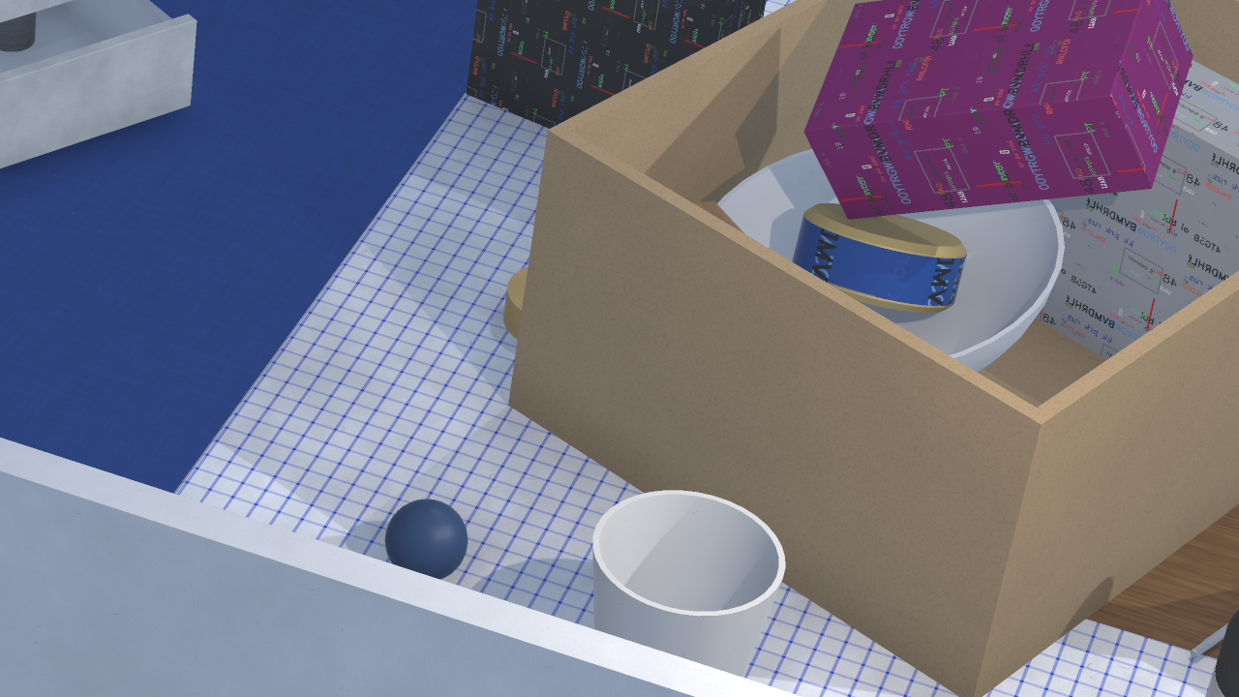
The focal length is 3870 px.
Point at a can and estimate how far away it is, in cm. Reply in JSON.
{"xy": [882, 258], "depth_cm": 192.4}
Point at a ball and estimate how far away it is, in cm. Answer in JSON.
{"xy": [427, 538], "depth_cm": 183.9}
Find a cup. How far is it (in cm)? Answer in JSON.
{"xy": [685, 573], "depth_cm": 181.3}
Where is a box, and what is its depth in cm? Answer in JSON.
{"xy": [996, 102], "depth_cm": 186.7}
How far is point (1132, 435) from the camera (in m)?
1.836
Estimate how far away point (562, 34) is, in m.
2.157
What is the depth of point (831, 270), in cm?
193.3
